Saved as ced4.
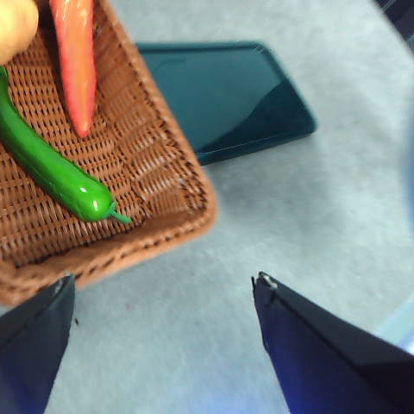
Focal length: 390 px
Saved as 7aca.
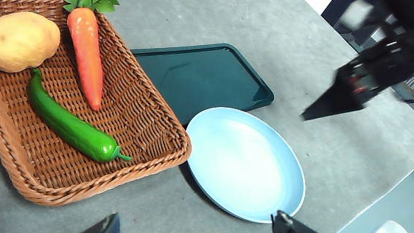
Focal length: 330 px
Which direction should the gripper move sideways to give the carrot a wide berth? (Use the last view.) right
